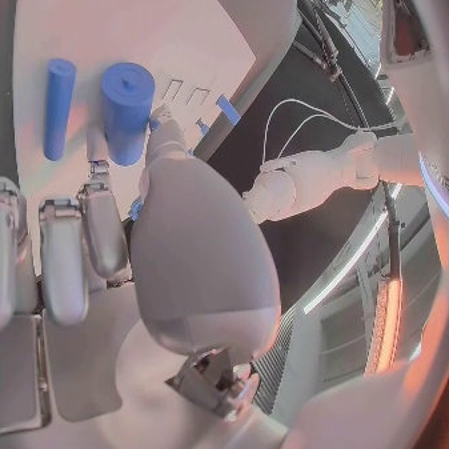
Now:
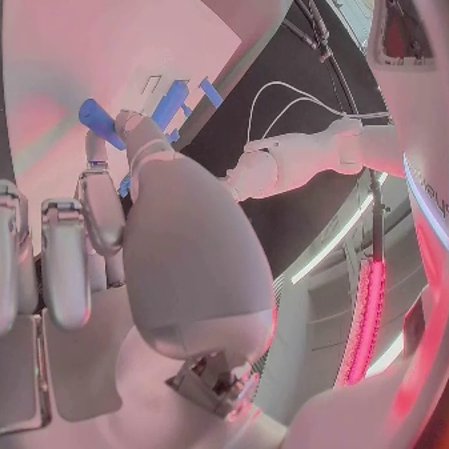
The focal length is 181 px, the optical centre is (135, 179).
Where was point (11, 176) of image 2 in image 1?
[13, 177]
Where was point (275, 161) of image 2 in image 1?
[292, 181]
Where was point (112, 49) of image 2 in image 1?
[133, 43]
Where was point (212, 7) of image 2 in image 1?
[231, 14]
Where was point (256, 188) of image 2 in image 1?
[273, 209]
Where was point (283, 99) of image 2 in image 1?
[297, 116]
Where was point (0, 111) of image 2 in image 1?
[7, 95]
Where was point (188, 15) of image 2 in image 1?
[209, 18]
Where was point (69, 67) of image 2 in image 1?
[87, 54]
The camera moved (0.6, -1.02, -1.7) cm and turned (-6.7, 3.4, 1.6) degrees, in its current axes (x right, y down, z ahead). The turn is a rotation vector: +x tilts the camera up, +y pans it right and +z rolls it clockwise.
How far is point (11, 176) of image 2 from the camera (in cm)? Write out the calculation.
In image 1: (13, 177)
Lens distortion: too large to triangulate
Depth by eye ≈ 12.8 cm
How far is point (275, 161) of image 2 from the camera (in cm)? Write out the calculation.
In image 1: (292, 181)
Lens distortion: too large to triangulate
Depth by eye ≈ 33.0 cm
